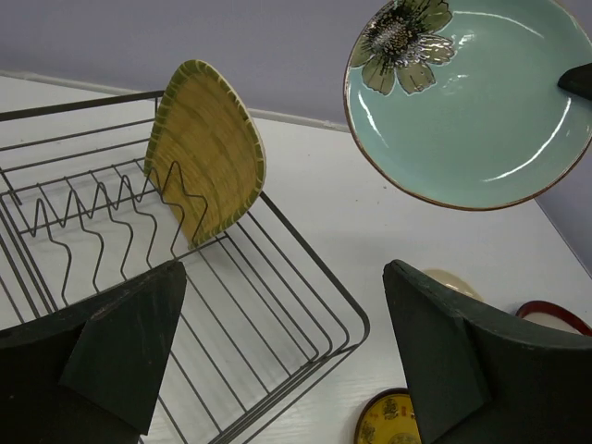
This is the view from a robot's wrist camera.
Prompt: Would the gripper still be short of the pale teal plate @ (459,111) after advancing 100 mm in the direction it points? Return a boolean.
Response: true

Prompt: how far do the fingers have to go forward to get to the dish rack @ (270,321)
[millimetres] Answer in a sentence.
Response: The approach-axis offset between the TCP and the dish rack is 108 mm.

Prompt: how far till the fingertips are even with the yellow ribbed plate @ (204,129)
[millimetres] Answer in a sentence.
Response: To be level with the yellow ribbed plate @ (204,129), the gripper must still advance 254 mm.

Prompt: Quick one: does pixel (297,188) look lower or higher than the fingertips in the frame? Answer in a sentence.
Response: Pixel (297,188) is higher in the frame.

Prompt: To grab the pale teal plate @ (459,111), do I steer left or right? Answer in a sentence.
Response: From the hand's current position, the pale teal plate @ (459,111) is to the right.

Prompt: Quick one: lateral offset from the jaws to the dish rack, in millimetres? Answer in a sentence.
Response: The lateral shift required before the jaws line up with the dish rack is 28 mm left.

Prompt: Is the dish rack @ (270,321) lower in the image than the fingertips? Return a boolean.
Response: True.

